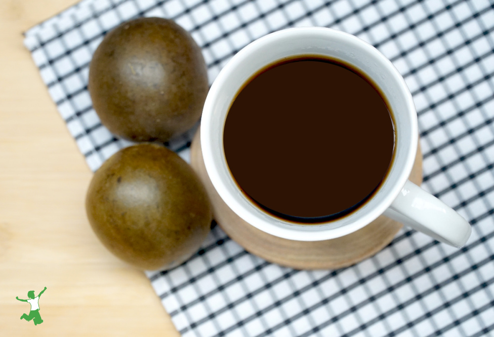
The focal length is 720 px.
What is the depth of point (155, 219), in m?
0.330
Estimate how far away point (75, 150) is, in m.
0.381
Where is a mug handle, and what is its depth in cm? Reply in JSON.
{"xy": [429, 216], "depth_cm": 27.1}
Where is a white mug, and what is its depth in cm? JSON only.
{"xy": [400, 169], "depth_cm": 26.8}
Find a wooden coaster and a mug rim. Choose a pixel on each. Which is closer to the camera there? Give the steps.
Wooden coaster: pixel (295, 248), depth: about 35.6 cm
Mug rim: pixel (274, 221), depth: about 28.3 cm
Compare the depths: 28.3 < 35.6
Closer to the camera: mug rim
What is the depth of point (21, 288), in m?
0.382
